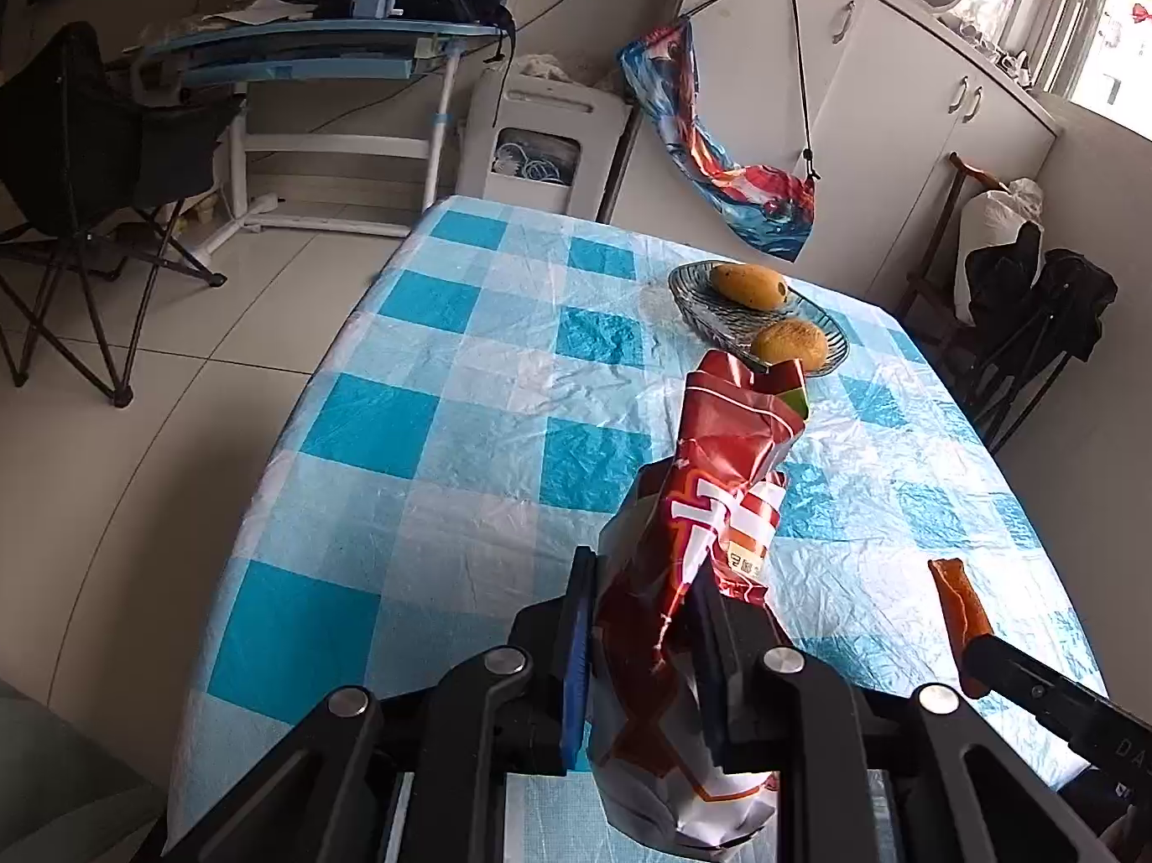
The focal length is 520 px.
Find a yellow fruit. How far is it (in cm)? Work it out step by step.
Position in the image: (753, 286)
Edge pixels: (711, 272), (787, 297)
Size in the image = sqrt((787 - 711)^2 + (297 - 272)^2) = 80 px
Real size: about 6.5 cm
Depth = focal length * real size / size in the image = 520 * 6.5 / 80 = 42.2 cm
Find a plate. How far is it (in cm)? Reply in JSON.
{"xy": [724, 324], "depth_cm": 38.2}
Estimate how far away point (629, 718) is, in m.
0.088
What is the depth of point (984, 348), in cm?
101.3
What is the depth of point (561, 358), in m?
0.297
